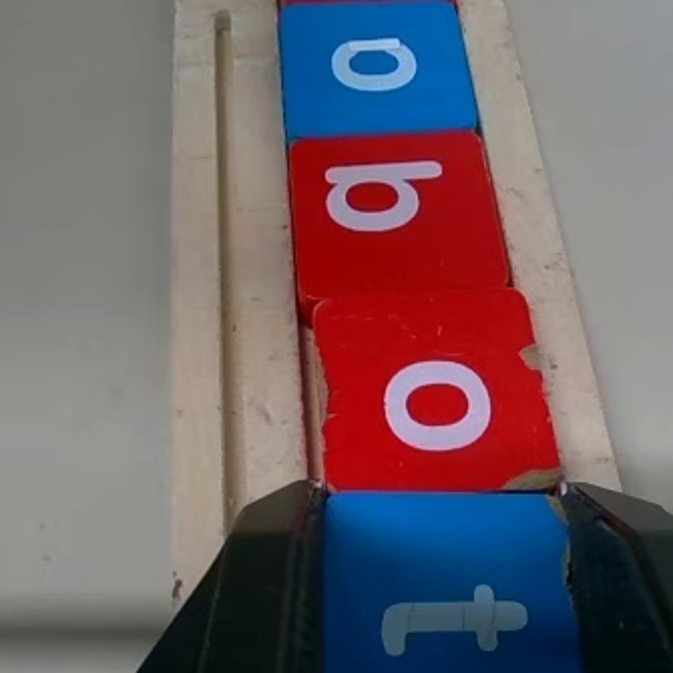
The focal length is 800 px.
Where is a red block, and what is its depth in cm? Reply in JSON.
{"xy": [438, 406], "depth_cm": 10.0}
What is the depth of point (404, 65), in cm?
12.8
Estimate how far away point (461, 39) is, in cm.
13.2
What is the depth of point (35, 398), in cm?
11.3
